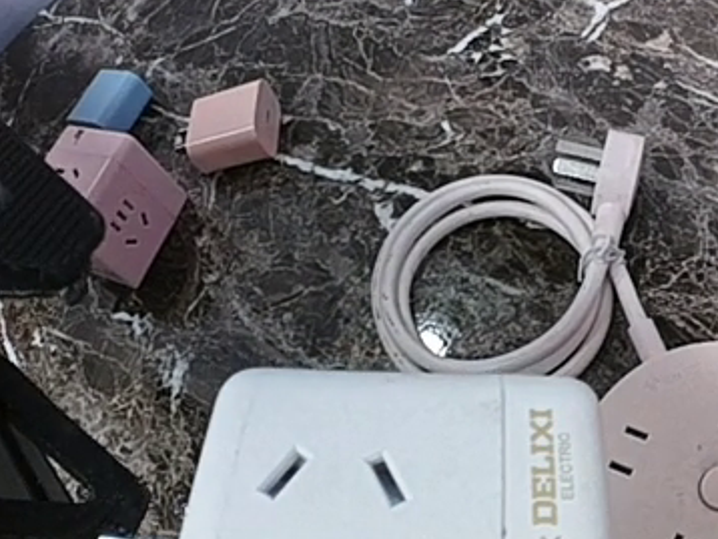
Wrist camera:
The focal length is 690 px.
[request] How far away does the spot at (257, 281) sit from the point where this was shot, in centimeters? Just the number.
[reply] 32.5
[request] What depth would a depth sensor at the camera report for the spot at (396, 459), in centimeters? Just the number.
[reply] 8.9
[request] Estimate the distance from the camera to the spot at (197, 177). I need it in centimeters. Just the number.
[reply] 37.5
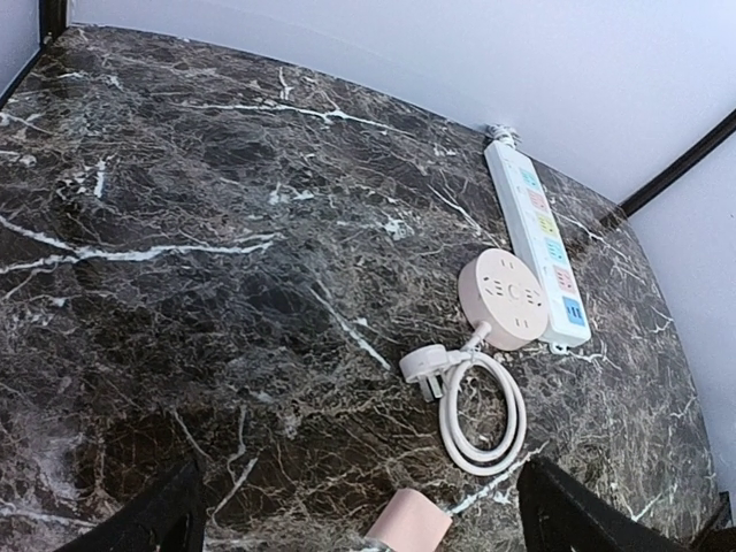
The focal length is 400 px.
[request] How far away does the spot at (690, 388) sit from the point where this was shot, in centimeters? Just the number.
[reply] 56.2
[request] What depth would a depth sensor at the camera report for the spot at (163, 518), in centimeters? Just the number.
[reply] 6.6
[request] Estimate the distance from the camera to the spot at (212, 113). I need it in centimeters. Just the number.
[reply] 34.5
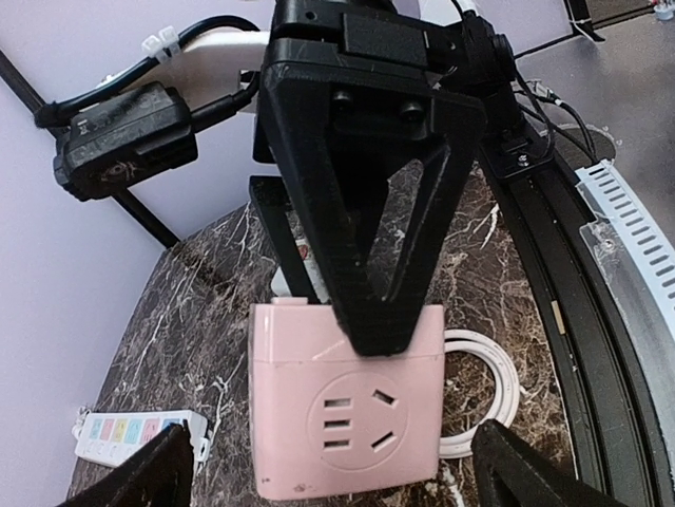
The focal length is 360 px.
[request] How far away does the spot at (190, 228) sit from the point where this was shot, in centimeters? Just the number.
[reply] 87.5
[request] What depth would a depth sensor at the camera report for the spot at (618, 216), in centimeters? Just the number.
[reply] 23.9
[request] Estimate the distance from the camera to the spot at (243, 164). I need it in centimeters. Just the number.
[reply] 72.4
